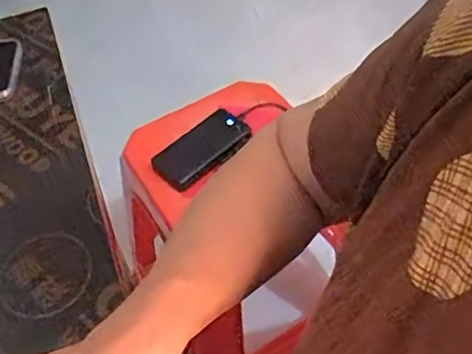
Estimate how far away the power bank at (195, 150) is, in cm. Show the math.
Opposite edges: (162, 178), (242, 120)
Real span ≈ 15.9 cm
Span in pixels = √((242 - 162)² + (178 - 120)²) = 99 px
Focal length ≈ 560 px
Distance from the camera = focal length · real span / span in pixels = 560 · 15.9 / 99 = 89.9 cm
